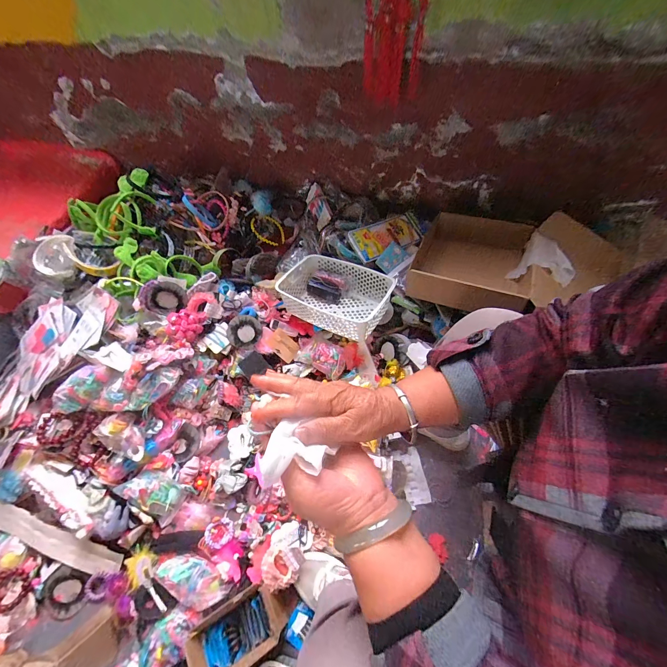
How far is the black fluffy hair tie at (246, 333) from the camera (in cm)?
87.0
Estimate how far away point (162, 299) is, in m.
0.80
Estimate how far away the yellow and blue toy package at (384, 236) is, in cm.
94.8
